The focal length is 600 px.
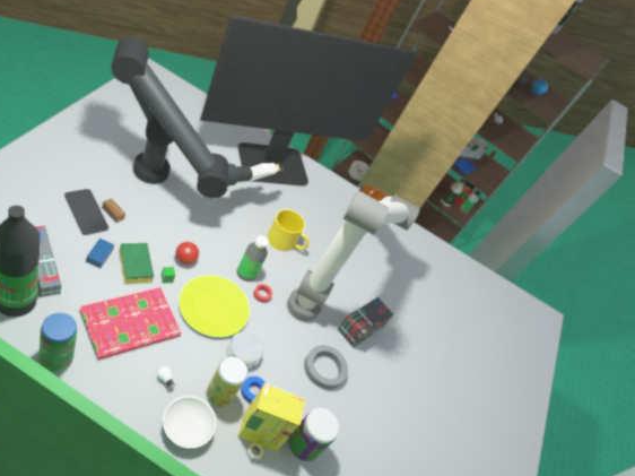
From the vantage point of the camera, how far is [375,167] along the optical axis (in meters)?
2.780

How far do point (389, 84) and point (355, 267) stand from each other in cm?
54.4

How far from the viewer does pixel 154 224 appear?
1.586 metres

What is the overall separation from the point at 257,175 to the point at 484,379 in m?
0.840

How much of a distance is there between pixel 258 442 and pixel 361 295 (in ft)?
1.818

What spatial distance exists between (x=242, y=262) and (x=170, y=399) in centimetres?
40.7

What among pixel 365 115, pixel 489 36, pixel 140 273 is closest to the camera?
pixel 140 273

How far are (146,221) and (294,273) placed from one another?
431 mm

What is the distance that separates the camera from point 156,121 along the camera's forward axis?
152.2cm

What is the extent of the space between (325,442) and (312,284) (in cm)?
39.2

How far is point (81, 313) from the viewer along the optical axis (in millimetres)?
1341

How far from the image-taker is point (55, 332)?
115.0 centimetres

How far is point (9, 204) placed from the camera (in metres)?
1.452

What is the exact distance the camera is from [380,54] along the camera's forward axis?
1.667 m

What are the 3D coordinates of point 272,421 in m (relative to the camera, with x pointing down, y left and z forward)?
(0.377, 0.093, 1.223)

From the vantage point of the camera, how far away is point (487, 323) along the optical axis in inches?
71.82

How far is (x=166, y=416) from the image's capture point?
4.090ft

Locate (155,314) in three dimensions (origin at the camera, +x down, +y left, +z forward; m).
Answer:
(0.183, 0.387, 1.397)

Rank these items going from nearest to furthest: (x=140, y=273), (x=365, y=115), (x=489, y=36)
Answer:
(x=140, y=273)
(x=365, y=115)
(x=489, y=36)

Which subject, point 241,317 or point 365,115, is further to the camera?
point 365,115

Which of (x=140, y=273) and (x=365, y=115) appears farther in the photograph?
(x=365, y=115)

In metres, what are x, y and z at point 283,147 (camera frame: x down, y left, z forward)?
(-0.285, 0.110, 1.875)
